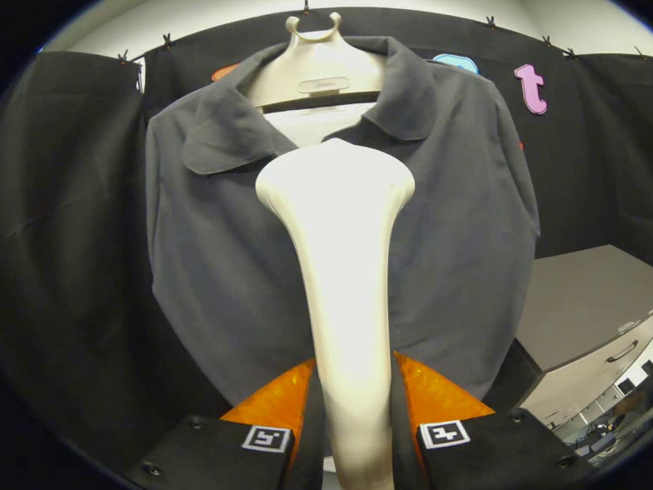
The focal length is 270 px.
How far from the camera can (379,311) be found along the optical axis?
0.112 m

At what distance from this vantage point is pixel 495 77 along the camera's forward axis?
2.468 feet

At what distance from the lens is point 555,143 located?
85.0cm

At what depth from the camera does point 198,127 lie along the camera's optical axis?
0.807 feet

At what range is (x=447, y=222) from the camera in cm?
28.0

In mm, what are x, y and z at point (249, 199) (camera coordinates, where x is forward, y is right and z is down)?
(262, -78, -52)

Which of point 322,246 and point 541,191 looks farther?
point 541,191

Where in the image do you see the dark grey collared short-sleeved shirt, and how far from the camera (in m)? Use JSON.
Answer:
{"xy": [458, 252], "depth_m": 0.287}

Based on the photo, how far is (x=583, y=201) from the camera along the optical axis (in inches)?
36.83

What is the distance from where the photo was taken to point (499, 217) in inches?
10.89

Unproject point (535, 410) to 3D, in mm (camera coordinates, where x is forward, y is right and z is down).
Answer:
(310, 395, 378)

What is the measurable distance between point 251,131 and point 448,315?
32.7 centimetres

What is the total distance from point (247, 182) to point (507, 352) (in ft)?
1.569

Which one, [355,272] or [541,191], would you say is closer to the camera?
[355,272]

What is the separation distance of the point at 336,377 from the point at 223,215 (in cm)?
22.2

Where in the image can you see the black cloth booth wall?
[57,227]

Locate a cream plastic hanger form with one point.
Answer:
(313, 67)

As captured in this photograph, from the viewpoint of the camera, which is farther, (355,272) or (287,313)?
(287,313)

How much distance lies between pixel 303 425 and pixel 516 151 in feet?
1.193

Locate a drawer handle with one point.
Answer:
(631, 352)

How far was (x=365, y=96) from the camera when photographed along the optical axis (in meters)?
0.241
